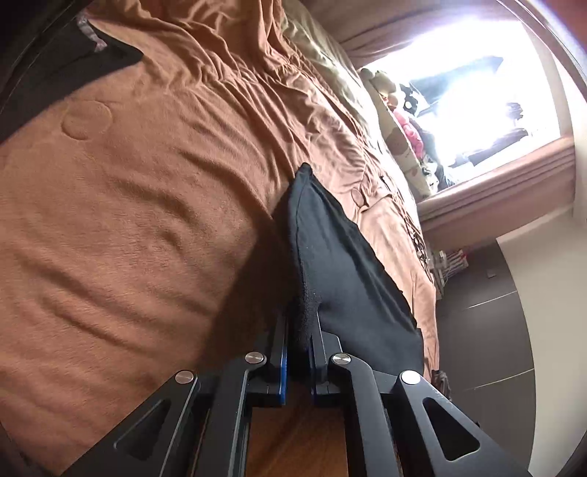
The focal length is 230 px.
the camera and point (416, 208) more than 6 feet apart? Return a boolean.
False

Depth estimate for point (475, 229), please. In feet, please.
5.0

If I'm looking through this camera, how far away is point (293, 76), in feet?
1.5

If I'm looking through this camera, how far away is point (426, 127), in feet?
4.8

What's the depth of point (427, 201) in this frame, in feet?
5.1

